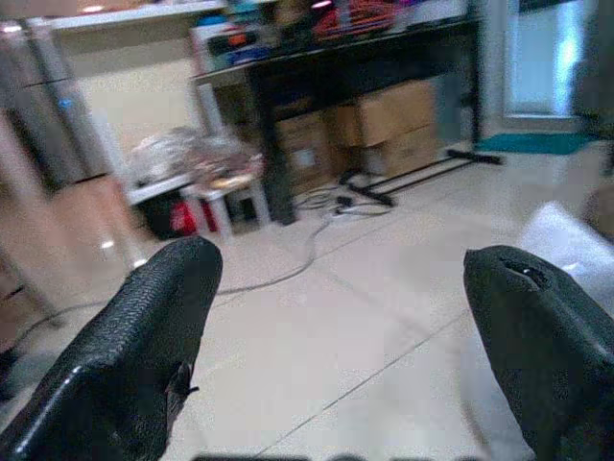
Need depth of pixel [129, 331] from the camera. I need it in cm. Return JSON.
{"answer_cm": 6.2}
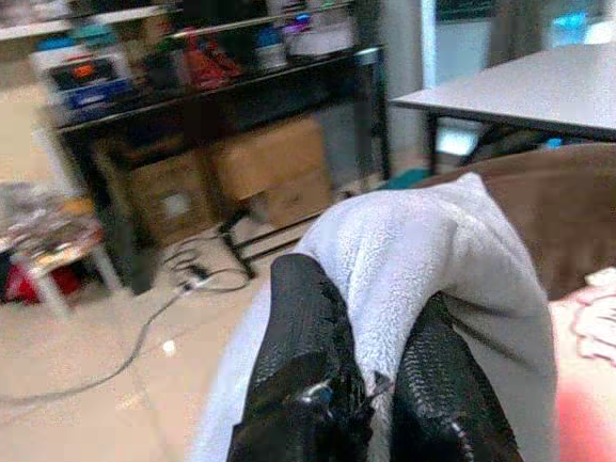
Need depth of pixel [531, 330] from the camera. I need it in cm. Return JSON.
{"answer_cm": 11.1}
